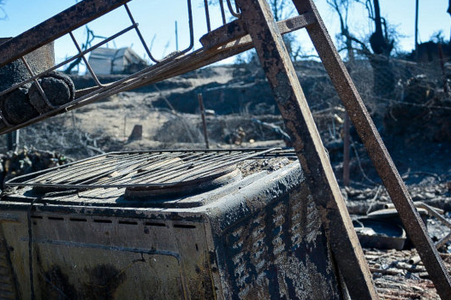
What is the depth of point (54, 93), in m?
2.885
